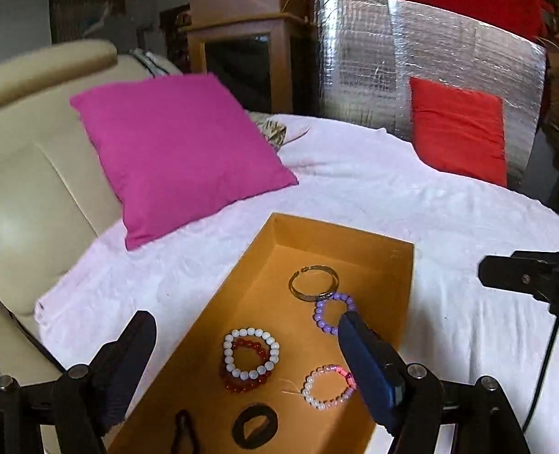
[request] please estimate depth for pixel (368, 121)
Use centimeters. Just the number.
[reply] 109.3
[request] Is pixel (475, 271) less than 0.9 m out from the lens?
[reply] Yep
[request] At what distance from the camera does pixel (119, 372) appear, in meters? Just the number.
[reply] 0.069
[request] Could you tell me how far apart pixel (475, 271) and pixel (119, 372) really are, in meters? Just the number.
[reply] 0.490
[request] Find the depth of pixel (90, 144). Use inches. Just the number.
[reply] 17.9
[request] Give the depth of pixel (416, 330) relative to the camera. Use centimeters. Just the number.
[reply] 30.0
